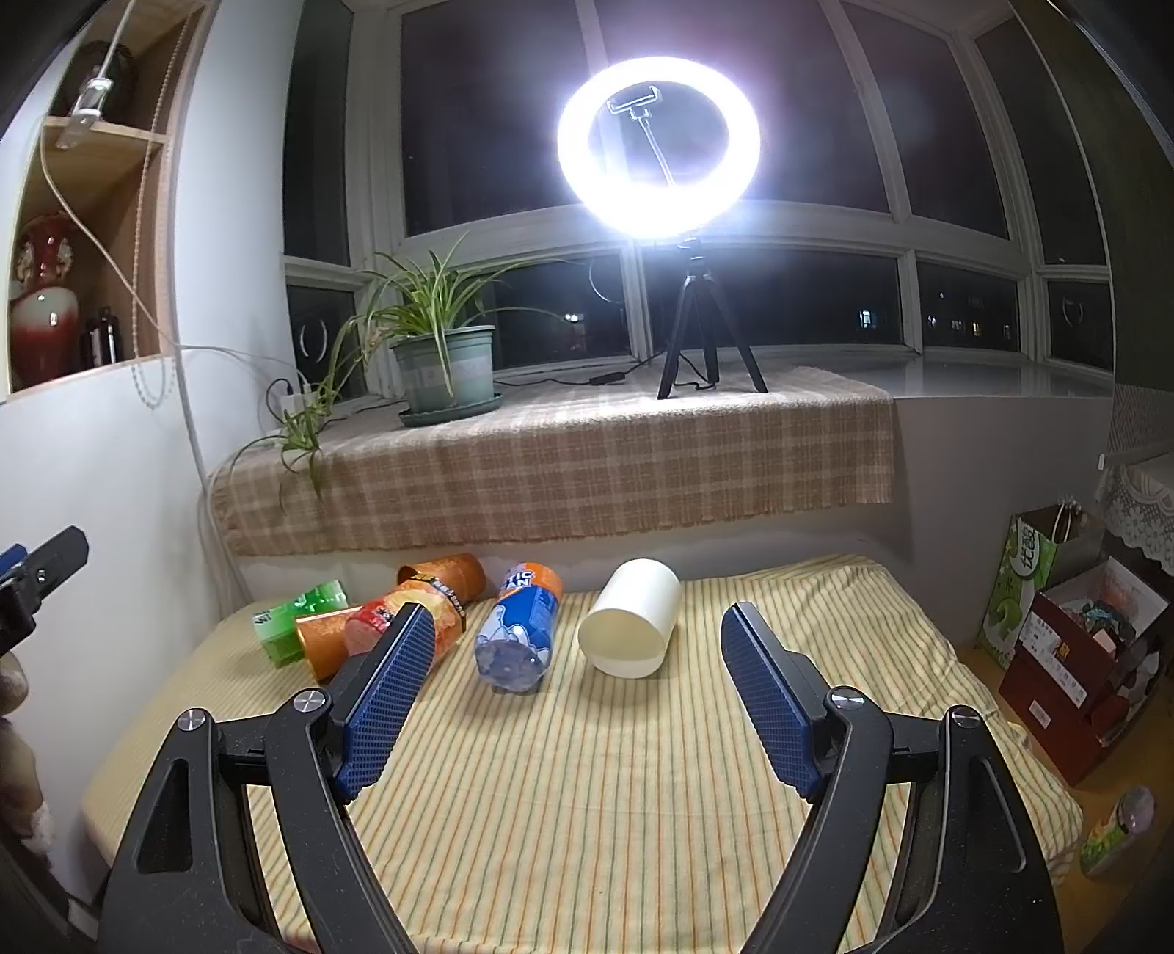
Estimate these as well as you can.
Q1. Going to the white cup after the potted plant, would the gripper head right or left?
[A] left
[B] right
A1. B

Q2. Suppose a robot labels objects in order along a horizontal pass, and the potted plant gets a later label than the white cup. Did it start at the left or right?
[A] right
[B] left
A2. A

